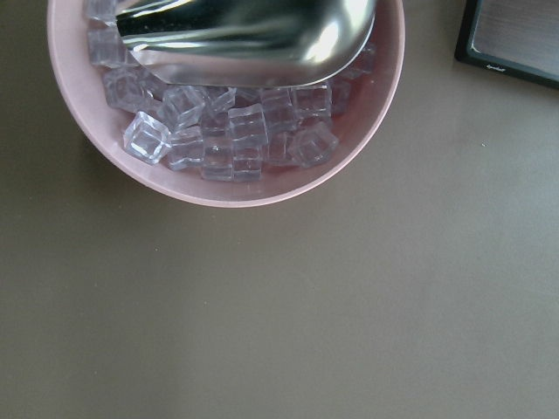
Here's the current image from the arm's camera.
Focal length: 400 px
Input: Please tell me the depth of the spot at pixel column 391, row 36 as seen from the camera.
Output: 245 mm
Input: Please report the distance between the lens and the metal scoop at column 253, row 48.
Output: 235 mm
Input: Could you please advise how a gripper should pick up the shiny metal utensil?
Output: Grip it firmly but gently, since its smooth curved surface could slip, and lift it slowly to avoid scattering the pieces beneath it.
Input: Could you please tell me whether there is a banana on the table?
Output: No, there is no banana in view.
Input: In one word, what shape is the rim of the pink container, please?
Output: Round
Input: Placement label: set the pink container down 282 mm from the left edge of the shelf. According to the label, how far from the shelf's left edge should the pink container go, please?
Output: 282 mm
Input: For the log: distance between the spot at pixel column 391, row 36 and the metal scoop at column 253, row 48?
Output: 84 mm
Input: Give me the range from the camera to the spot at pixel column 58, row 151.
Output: 312 mm
